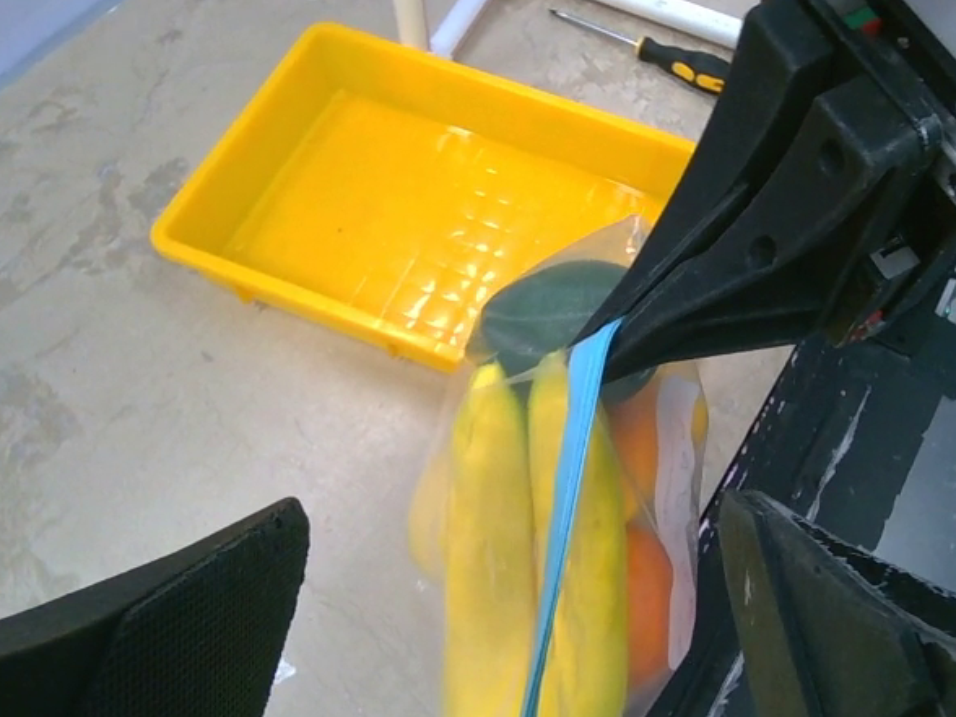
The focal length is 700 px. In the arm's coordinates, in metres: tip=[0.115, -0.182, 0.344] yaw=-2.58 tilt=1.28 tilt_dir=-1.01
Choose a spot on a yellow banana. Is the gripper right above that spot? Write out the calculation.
Yellow banana: at (587, 665)
Where the gripper would land: (527, 583)
Error right in the image ≈ 0.021 m
Error up in the image ≈ -0.025 m
Image right, in the arm's axes = (cos(yaw), sin(yaw)) = (cos(-2.58), sin(-2.58)) = (-0.846, -0.533)
Image up, in the arm's axes = (-sin(yaw), cos(yaw)) = (0.533, -0.846)
Move = error right * image right + error up * image up = 0.021 * (-0.846, -0.533) + (-0.025) * (0.533, -0.846) = (-0.031, 0.010) m
New position = tip + move = (0.115, -0.182) + (-0.031, 0.010) = (0.084, -0.172) m
Distance to move = sqrt((-0.031)^2 + 0.010^2) = 0.033 m
Lined up (within 0.02 m)? 0.033 >= 0.02, so no
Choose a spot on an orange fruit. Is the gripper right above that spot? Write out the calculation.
Orange fruit: at (649, 564)
Where the gripper would land: (527, 583)
Error right in the image ≈ 0.047 m
Error up in the image ≈ 0.013 m
Image right, in the arm's axes = (cos(yaw), sin(yaw)) = (cos(-2.58), sin(-2.58)) = (-0.846, -0.533)
Image up, in the arm's axes = (-sin(yaw), cos(yaw)) = (0.533, -0.846)
Move = error right * image right + error up * image up = 0.047 * (-0.846, -0.533) + 0.013 * (0.533, -0.846) = (-0.033, -0.036) m
New position = tip + move = (0.115, -0.182) + (-0.033, -0.036) = (0.082, -0.218) m
Distance to move = sqrt((-0.033)^2 + (-0.036)^2) = 0.049 m
Lined up (within 0.02 m)? 0.049 >= 0.02, so no
